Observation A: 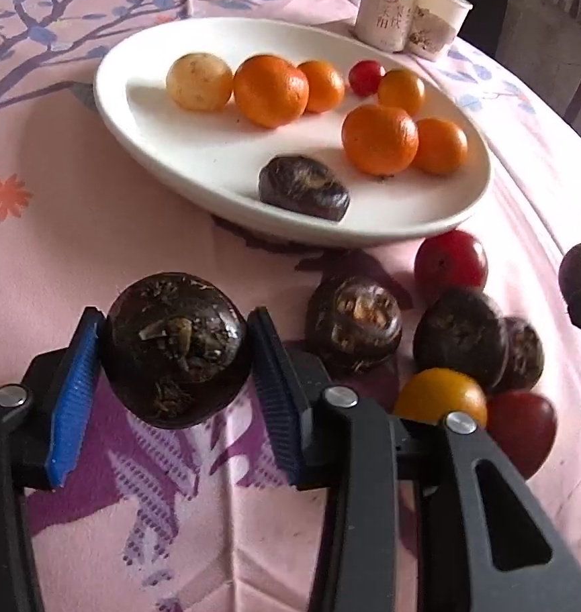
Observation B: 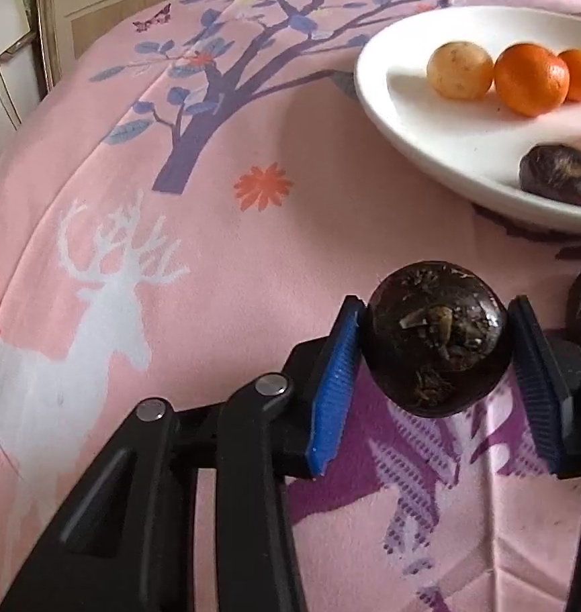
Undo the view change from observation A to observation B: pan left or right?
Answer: Right
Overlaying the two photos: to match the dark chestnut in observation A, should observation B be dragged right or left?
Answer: Left
